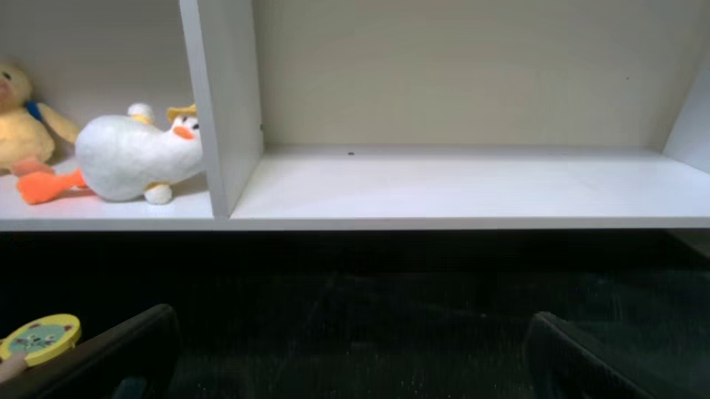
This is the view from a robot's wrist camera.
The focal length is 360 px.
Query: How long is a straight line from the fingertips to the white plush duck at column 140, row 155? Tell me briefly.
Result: Close to 11.2 inches.
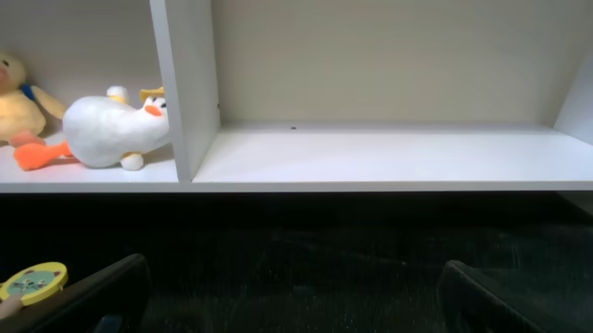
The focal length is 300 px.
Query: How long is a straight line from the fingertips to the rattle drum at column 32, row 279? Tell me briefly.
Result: Close to 12.9 inches.
